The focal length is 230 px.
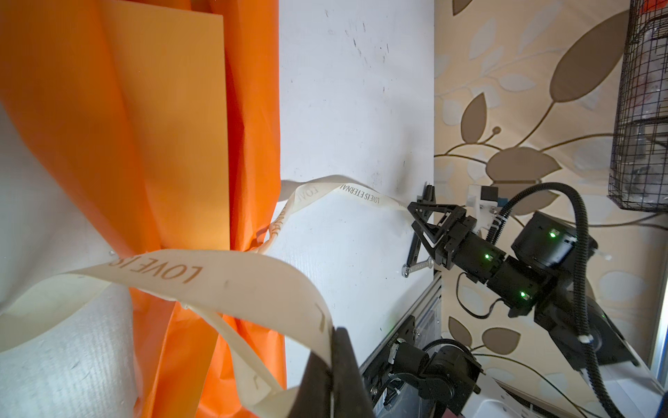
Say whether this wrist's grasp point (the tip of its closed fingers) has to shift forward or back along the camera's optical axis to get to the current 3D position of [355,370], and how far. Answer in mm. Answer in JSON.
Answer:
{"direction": "back", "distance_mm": 23}

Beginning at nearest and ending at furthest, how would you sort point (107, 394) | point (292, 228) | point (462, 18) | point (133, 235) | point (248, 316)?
point (248, 316) < point (133, 235) < point (107, 394) < point (292, 228) < point (462, 18)

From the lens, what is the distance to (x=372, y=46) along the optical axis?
37.2 cm

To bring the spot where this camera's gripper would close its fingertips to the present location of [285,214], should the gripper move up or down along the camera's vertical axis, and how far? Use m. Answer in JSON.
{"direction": "up", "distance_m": 0.046}

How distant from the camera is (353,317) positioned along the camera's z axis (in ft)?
1.238

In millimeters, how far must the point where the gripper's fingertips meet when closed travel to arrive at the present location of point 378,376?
422

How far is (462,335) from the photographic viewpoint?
702mm

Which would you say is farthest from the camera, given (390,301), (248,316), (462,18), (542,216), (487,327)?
(487,327)

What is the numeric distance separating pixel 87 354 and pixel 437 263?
0.447 metres

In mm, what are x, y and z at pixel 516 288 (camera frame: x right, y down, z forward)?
(263, 106, 333)

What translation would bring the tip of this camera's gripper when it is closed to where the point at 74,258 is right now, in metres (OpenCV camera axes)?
(-0.163, -0.022, 0.054)

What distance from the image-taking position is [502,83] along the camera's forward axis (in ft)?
1.751

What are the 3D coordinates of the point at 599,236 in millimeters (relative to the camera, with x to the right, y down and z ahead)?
(546, 52, 474)

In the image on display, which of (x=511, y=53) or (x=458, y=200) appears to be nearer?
(x=511, y=53)

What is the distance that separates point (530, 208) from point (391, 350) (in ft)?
1.446

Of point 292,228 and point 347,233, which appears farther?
point 347,233

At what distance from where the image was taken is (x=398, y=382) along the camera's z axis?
502mm

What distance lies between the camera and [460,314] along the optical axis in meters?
0.695

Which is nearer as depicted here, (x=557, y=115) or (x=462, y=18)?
(x=557, y=115)

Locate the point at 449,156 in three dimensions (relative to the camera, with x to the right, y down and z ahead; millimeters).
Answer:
(319, -135, 635)

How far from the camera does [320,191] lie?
29.1cm

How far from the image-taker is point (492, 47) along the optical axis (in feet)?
1.755

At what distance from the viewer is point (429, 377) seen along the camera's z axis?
1.305 ft

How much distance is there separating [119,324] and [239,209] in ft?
0.369

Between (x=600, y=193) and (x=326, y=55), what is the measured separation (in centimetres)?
58.9

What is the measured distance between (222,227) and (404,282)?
447mm

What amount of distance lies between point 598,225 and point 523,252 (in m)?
0.305
